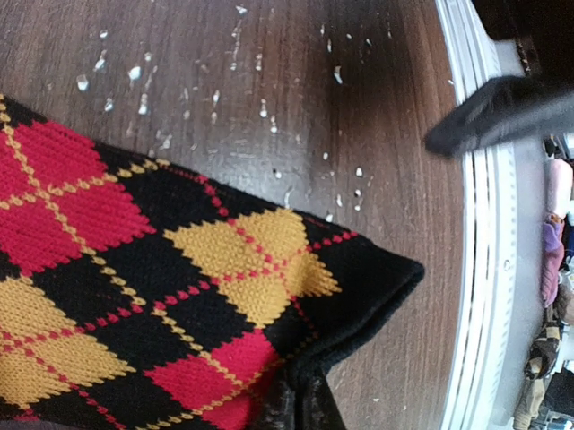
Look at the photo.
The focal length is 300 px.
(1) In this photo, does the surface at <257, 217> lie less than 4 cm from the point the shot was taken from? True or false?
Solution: false
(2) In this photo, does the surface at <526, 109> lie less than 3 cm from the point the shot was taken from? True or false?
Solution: false
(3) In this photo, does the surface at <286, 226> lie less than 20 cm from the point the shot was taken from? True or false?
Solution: true
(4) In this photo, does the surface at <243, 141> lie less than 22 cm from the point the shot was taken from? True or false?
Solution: true
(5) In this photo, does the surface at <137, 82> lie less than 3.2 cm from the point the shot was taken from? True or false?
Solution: false
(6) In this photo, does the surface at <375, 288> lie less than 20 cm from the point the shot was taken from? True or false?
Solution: true
